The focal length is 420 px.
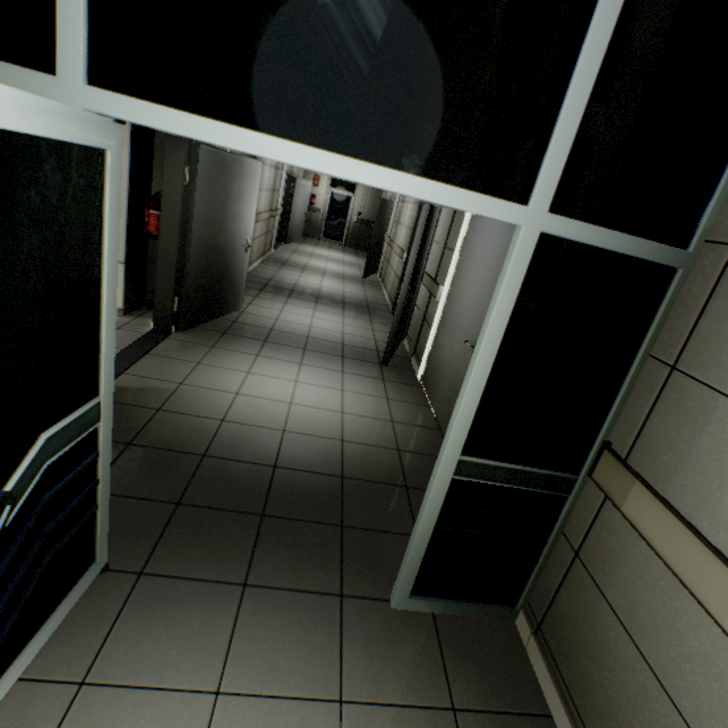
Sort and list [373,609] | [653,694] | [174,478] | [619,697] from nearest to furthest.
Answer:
[653,694] < [619,697] < [373,609] < [174,478]

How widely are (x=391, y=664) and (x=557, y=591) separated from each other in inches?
34.4

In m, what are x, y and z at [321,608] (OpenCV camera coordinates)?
(-0.21, 1.23, 2.17)

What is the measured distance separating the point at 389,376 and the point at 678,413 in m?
3.77

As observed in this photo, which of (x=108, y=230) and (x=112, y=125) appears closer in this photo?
(x=112, y=125)

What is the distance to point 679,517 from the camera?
1.45 metres

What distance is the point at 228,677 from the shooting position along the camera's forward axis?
180cm

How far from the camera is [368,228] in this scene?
16852mm

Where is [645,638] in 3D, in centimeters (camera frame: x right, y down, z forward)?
(104, 102, 155)

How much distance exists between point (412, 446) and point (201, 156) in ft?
11.7

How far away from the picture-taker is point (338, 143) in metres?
1.44

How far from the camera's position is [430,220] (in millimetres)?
5336

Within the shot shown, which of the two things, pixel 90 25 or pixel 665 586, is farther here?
pixel 665 586

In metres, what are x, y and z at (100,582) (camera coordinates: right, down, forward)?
(-1.23, 1.02, 2.05)

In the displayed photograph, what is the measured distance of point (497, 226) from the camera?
3714mm

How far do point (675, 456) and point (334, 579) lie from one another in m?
1.76

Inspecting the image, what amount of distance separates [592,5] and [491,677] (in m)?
2.75

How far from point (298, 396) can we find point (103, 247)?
2.80 m

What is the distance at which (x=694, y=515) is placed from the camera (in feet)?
4.73

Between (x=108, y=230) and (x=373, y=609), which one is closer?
(x=108, y=230)

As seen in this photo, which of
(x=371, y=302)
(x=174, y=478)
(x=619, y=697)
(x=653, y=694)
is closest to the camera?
(x=653, y=694)

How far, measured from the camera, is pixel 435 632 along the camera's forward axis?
85.8 inches

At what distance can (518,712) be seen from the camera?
6.25ft
